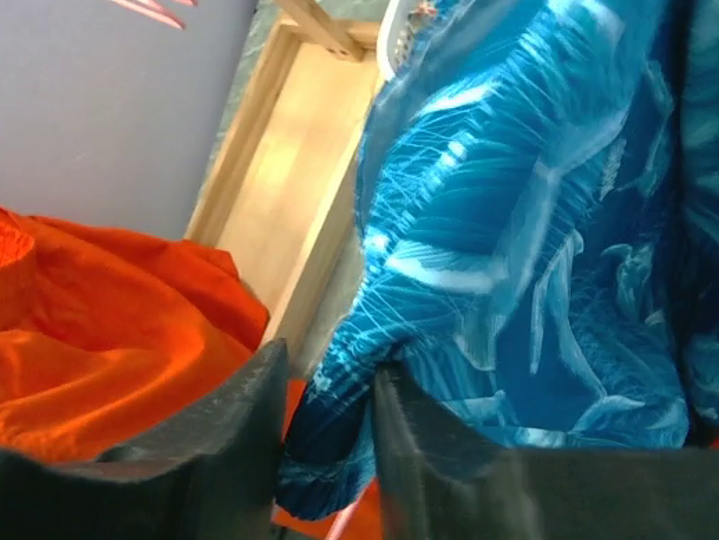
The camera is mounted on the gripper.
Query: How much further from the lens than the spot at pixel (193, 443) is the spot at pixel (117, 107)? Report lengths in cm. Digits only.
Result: 70
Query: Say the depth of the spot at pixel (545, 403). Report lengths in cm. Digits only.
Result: 18
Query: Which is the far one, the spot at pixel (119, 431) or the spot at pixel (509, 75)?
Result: spot at pixel (119, 431)
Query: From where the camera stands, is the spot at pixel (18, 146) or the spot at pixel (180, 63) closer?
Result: spot at pixel (18, 146)
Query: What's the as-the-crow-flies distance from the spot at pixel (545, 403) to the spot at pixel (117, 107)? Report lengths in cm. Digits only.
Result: 78
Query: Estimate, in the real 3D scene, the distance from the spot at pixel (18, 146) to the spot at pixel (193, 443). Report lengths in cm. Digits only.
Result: 76
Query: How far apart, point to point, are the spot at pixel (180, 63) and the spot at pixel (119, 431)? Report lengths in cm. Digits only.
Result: 63
